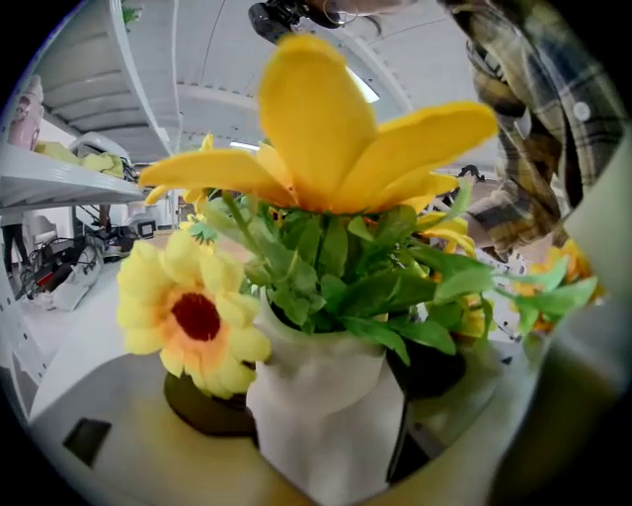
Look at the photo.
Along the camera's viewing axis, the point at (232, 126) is 2.57m out.
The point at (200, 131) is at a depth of 2.55m.
